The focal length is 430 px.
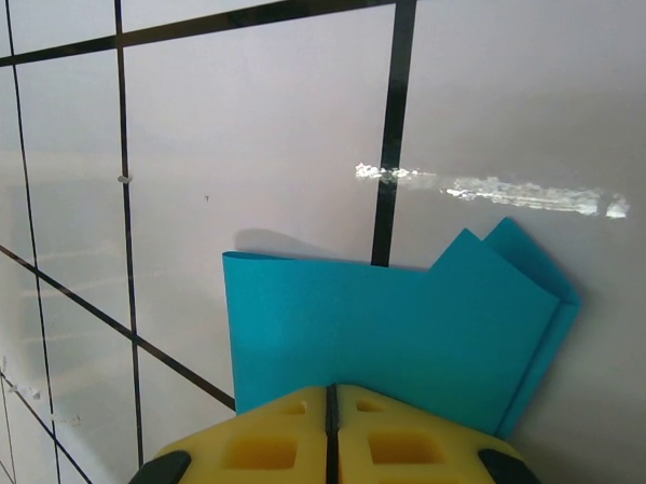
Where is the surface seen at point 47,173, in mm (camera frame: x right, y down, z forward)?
(-120, -30, 185)

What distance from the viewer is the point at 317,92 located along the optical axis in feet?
0.281

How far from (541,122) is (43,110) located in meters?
0.192

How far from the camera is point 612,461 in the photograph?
61 millimetres

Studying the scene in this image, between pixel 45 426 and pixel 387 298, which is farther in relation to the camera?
pixel 45 426

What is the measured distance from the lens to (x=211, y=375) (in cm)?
12.5

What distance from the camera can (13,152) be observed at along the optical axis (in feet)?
0.690

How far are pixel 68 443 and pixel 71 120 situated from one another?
0.171 metres

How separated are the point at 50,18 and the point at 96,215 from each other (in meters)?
0.076

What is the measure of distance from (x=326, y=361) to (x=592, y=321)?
51mm

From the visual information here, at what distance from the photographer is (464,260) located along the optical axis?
0.227ft

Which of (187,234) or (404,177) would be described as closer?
(404,177)

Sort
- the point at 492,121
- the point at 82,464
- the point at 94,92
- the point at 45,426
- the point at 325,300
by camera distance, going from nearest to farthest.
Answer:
the point at 492,121 → the point at 325,300 → the point at 94,92 → the point at 82,464 → the point at 45,426

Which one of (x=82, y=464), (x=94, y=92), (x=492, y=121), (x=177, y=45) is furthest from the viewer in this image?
(x=82, y=464)

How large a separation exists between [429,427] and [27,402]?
11.43 inches

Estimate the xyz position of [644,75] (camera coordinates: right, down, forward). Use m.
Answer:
(0.040, -0.021, 0.053)

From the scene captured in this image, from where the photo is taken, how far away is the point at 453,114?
0.226 ft

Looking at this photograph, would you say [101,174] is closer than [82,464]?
Yes

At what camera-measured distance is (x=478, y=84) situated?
0.066 metres

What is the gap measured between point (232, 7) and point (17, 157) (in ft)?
0.553

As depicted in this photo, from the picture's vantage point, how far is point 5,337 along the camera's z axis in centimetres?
27.5

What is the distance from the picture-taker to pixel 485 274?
67 mm

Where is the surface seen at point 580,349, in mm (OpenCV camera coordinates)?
(38, 16, 62)
